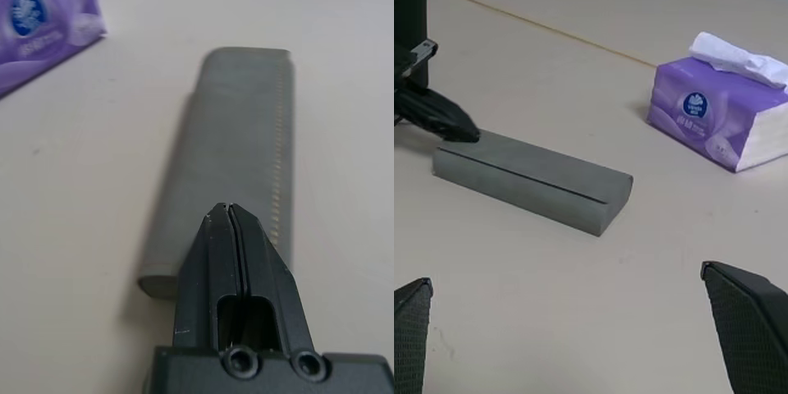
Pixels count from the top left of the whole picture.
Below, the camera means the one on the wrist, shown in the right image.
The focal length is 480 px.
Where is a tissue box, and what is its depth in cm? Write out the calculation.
Pixel: (738, 108)
Edge pixels: (721, 165), (741, 74)
Span in the image = √((741 - 721)² + (165 - 74)²) = 93 px
Real span ≈ 8.5 cm
Depth = focal length × real span / span in the image = 480 × 8.5 / 93 = 43.9 cm
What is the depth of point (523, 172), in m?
0.368
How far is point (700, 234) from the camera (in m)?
0.364
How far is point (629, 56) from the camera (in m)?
0.662
